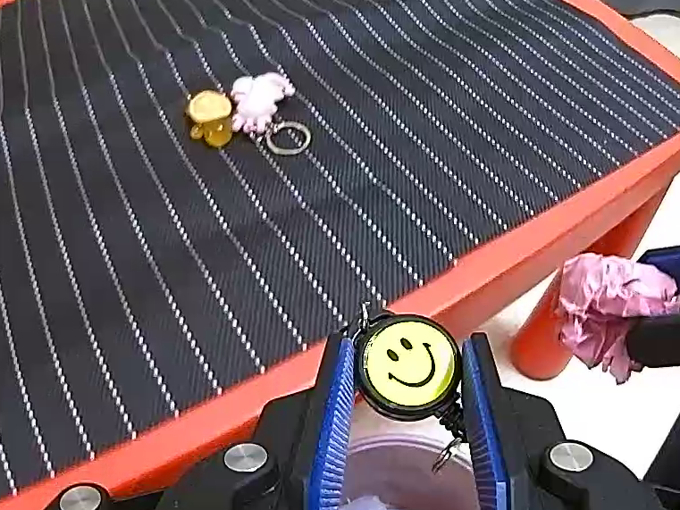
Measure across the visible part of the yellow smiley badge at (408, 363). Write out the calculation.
True span: about 2.4 cm
Edge pixels: (408, 315), (408, 420)
Span in pixels = 420 - 315 = 105 px
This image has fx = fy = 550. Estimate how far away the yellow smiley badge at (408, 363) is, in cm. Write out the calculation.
Depth = focal length * true span / span in pixels = 550 * 2.4 / 105 = 12.6 cm
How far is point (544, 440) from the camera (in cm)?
8.5
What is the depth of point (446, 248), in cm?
26.3
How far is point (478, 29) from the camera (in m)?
0.405
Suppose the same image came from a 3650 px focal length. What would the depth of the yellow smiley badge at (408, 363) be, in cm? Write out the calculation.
Depth = focal length * true span / span in pixels = 3650 * 2.4 / 105 = 83.4 cm
